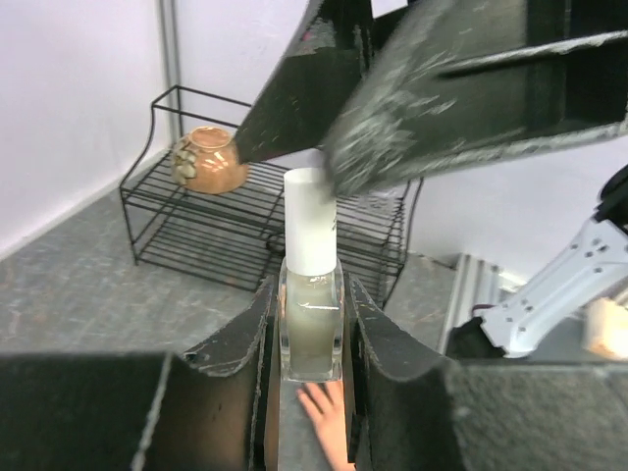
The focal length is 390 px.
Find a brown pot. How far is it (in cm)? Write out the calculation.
Location: (208, 160)
Opposite edges: (190, 132), (221, 192)
Size in pixels = √((221 − 190)² + (192 − 132)²) = 68 px
Real size ≈ 10.6 cm
Distance from the camera = focal length × real size ÷ size in pixels = 390 × 10.6 ÷ 68 = 60.8 cm
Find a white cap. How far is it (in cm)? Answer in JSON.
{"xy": [310, 234], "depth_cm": 11.3}
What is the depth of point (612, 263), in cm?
38.9
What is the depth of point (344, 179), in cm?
8.6
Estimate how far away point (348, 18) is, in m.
0.16
